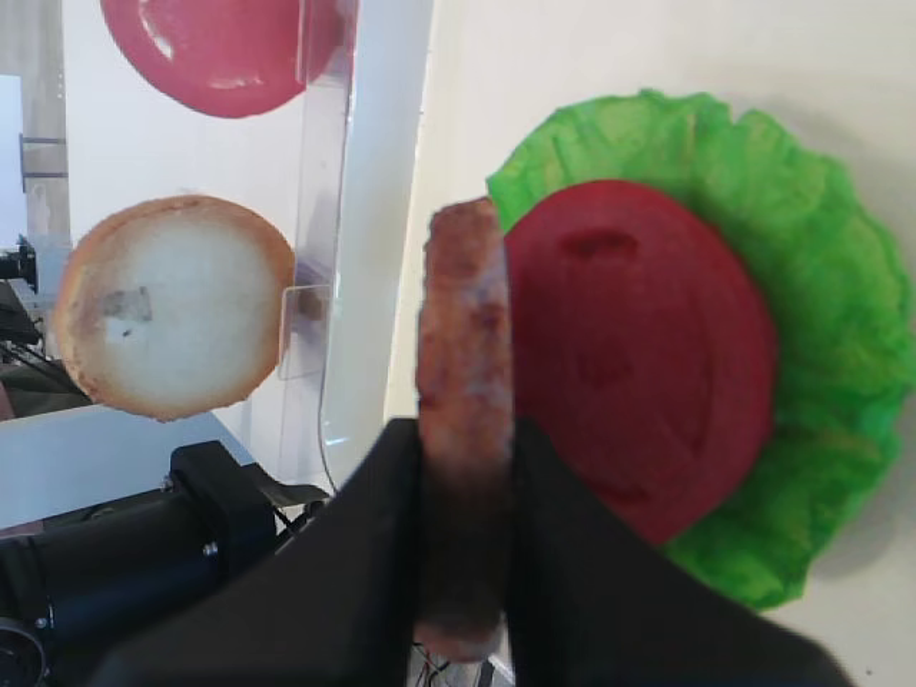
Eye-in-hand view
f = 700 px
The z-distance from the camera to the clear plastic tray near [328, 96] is 0.278 metres.
